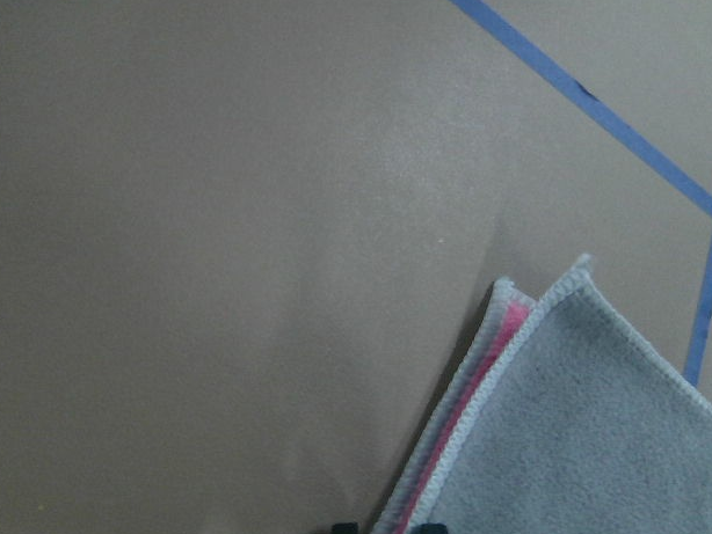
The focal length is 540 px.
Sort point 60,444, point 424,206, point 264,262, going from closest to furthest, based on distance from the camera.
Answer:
point 60,444, point 264,262, point 424,206

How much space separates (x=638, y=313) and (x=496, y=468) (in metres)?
0.094

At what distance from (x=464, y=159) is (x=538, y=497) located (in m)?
0.120

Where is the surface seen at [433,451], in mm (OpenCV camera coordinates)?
(24, 58, 169)

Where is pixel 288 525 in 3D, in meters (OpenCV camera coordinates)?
(-0.019, 0.073, 0.152)

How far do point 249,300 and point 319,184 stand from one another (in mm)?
43

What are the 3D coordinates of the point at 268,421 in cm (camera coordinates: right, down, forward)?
(-2.5, 4.4, 15.3)

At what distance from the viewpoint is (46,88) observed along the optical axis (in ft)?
0.457

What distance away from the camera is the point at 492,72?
0.672 ft

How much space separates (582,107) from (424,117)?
0.259 feet

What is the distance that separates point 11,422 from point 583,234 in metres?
0.199

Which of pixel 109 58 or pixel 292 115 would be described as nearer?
pixel 109 58

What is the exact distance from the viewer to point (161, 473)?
140mm

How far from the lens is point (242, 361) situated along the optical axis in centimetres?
15.2

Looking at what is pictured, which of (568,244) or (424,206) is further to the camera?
(568,244)

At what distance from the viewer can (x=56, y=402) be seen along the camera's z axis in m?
0.132

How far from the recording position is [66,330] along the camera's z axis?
0.135m

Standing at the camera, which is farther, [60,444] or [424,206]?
[424,206]

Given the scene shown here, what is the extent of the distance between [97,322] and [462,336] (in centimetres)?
11.2

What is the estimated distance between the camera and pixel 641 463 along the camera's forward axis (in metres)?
0.204

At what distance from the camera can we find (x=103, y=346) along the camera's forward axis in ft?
0.452

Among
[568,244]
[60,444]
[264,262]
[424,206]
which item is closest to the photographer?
[60,444]

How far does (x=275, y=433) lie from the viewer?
0.504 feet
